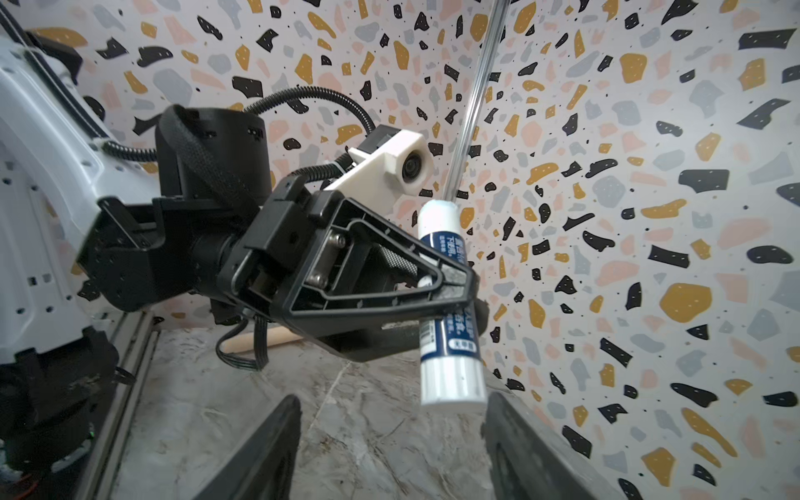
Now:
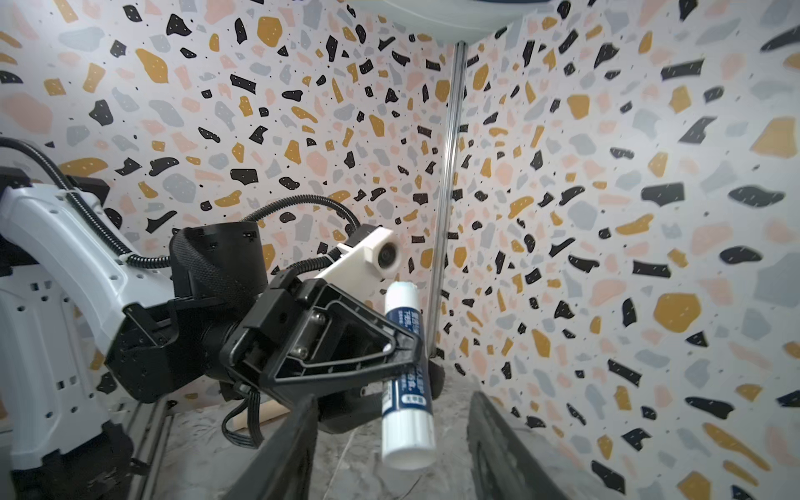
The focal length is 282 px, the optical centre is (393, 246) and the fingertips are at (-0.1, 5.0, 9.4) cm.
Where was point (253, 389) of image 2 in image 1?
[260, 316]
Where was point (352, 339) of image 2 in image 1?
[370, 267]
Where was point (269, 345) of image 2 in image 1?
[278, 270]
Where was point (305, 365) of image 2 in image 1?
[327, 296]
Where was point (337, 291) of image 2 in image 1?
[359, 207]
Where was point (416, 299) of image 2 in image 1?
[458, 224]
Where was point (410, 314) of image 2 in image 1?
[454, 241]
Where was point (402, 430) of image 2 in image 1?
[450, 379]
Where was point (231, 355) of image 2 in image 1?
[233, 282]
